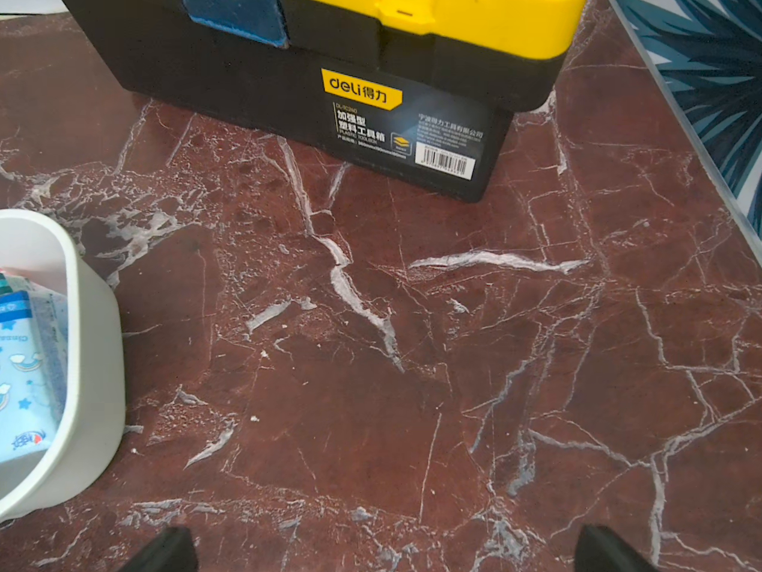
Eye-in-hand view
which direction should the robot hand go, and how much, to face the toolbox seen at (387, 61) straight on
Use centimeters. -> right 0.0cm, then up 10.5cm
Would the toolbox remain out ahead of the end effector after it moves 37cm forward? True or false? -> false
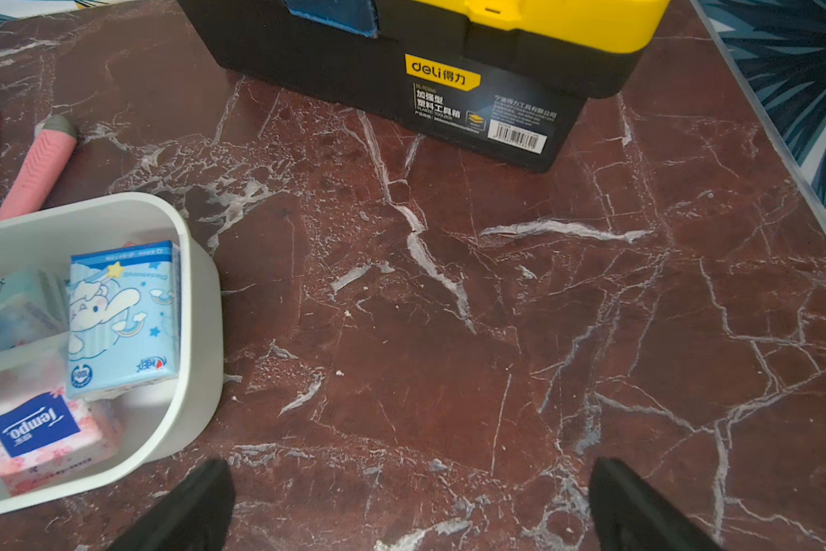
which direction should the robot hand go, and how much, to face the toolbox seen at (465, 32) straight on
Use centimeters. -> right 2.9cm, then up 9.9cm
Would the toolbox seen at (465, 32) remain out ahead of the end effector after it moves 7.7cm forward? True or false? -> true
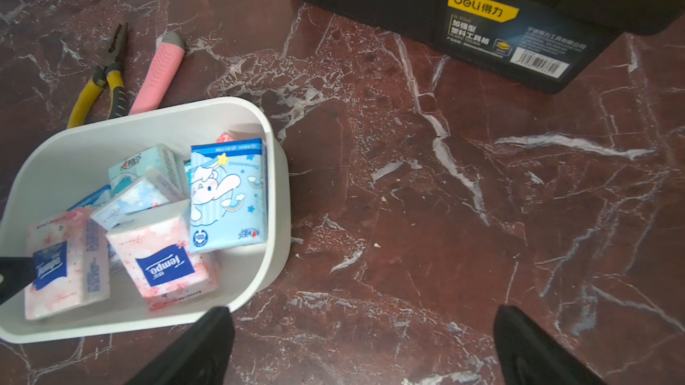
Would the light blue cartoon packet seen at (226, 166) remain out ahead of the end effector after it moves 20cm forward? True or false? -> false
